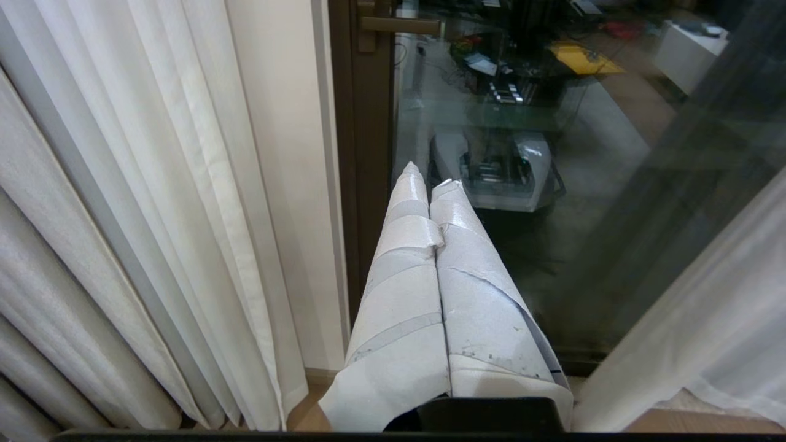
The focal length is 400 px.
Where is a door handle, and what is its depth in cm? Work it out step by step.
Pixel: (375, 20)
Edges: (358, 26), (441, 26)
Size in the image = 441 − 358 = 83 px
Physical size ≈ 12.0 cm
Depth = focal length × physical size ÷ size in the image = 400 × 12.0 ÷ 83 = 57.8 cm
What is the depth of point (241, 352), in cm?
80.5
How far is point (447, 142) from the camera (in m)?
0.772
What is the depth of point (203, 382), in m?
0.907
